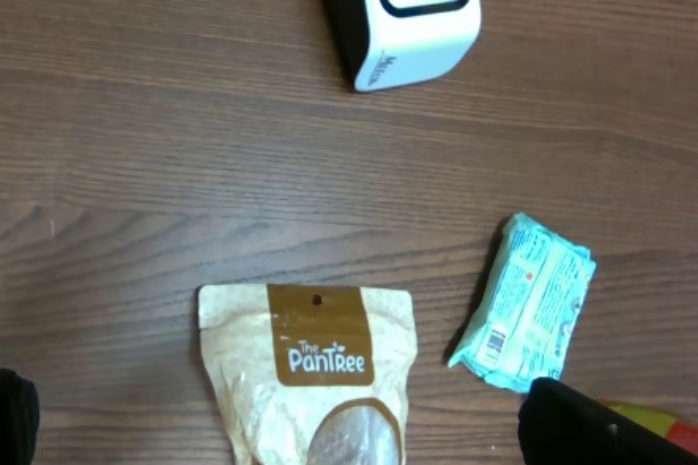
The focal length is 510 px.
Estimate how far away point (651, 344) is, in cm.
41.4
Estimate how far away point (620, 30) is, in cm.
46.9
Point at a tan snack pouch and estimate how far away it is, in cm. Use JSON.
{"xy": [309, 345], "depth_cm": 31.5}
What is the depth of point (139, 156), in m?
0.344
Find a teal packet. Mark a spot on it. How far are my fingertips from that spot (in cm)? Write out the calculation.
Where the fingertips would meet: pixel (269, 400), depth ~ 9.5 cm
Teal packet: pixel (516, 341), depth ~ 35.9 cm
Ahead = object depth - fingertip depth = 35.9 - 9.5 = 26.4 cm
Right of the fingertips ~ 17.1 cm
Down from the fingertips ~ 5.3 cm
Straight-line distance = sqrt(ahead**2 + right**2 + down**2) = sqrt(26.4**2 + 17.1**2 + 5.3**2) = 31.9 cm
